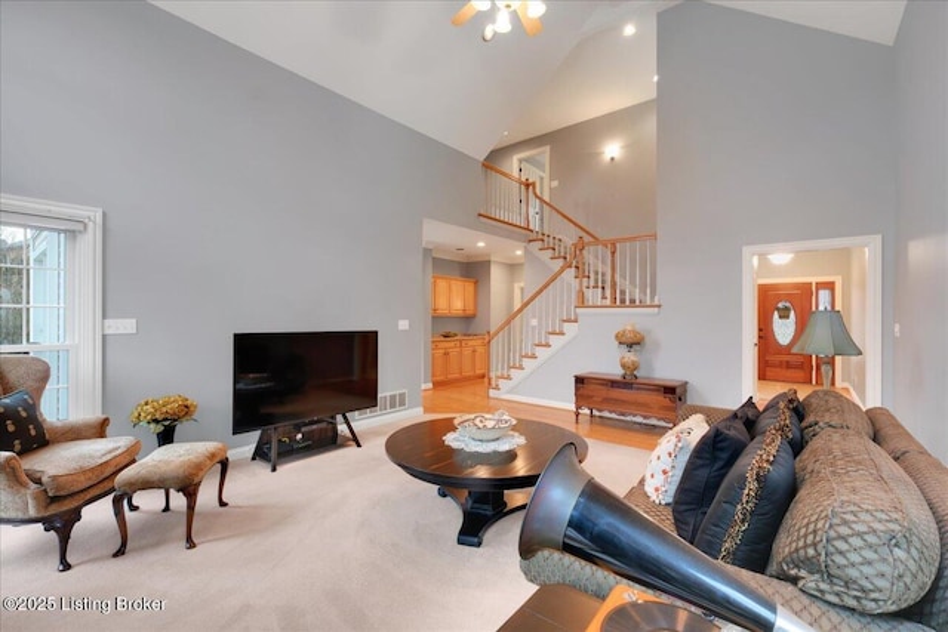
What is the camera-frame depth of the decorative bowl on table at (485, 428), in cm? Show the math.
Opposite edges: (455, 428), (516, 420)
Real span across the view ~ 38.0 cm
Span in pixels = sqrt((516 - 455)**2 + (428 - 420)**2) = 62 px
Focal length ~ 410 px
Distance = focal length * real span / span in pixels = 410 * 38.0 / 62 = 251.3 cm
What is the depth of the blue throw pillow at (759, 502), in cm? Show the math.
Opposite edges: (783, 438), (735, 564)
Real span across the view ~ 36.1 cm
Span in pixels = sqrt((783 - 735)**2 + (564 - 438)**2) = 135 px
Distance = focal length * real span / span in pixels = 410 * 36.1 / 135 = 109.6 cm
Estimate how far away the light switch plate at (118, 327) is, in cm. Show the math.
Opposite edges: (102, 326), (137, 326)
Real span across the view ~ 26.4 cm
Span in pixels = 137 - 102 = 35 px
Distance = focal length * real span / span in pixels = 410 * 26.4 / 35 = 309.3 cm
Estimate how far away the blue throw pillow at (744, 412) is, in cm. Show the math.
Opposite edges: (734, 418), (754, 399)
Real span across the view ~ 12.4 cm
Span in pixels = sqrt((754 - 734)**2 + (418 - 399)**2) = 28 px
Distance = focal length * real span / span in pixels = 410 * 12.4 / 28 = 181.6 cm
